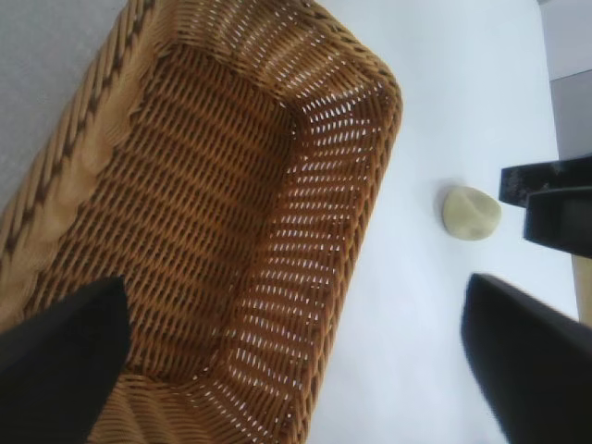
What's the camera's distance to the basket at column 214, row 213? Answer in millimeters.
approx. 331 mm
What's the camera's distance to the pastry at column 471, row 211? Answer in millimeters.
approx. 496 mm
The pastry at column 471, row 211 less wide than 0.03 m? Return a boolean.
false
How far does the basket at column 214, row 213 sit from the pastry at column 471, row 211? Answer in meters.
approx. 0.288 m
